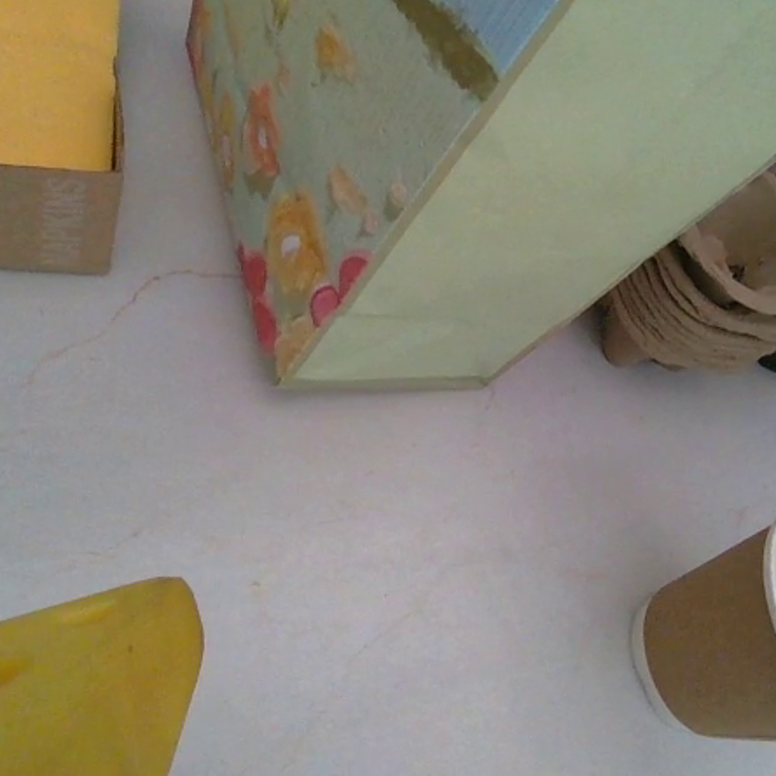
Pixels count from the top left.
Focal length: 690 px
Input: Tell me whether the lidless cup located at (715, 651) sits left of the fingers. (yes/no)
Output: no
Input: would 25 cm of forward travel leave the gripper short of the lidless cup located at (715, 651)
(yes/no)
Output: no
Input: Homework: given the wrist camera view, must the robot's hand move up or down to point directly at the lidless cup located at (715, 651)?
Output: down
